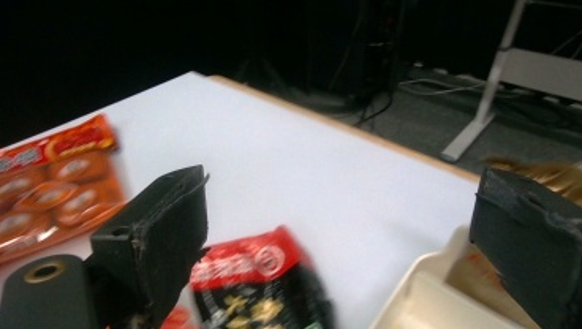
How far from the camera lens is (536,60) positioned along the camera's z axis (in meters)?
1.393

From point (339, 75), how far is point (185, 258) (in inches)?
66.43

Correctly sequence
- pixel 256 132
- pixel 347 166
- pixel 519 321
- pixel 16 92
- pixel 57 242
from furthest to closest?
1. pixel 16 92
2. pixel 256 132
3. pixel 347 166
4. pixel 57 242
5. pixel 519 321

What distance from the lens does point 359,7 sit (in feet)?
4.696

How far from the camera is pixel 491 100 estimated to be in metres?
1.580

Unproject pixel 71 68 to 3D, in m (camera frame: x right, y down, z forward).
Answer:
(-0.699, -0.306, 1.126)

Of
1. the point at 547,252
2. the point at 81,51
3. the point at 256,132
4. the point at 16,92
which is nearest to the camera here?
the point at 547,252

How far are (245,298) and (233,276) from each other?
25mm

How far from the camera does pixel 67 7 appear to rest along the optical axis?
1.068 m

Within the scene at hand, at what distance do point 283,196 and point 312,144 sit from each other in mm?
120

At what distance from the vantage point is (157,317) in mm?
71

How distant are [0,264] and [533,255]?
1.548 ft

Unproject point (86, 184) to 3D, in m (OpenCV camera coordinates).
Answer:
(-0.255, 0.025, 0.437)

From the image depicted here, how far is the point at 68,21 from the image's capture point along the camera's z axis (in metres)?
1.081

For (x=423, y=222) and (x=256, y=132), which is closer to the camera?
(x=423, y=222)

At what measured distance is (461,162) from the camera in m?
1.483

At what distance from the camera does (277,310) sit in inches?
11.76

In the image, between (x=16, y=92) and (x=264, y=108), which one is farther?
(x=16, y=92)

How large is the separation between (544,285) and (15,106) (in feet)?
4.284

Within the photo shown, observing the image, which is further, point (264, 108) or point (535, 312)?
point (264, 108)

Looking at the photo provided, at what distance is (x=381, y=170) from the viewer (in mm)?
467

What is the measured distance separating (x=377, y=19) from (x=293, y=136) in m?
1.474

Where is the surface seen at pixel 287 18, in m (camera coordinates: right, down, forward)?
(-0.016, -0.672, 1.590)
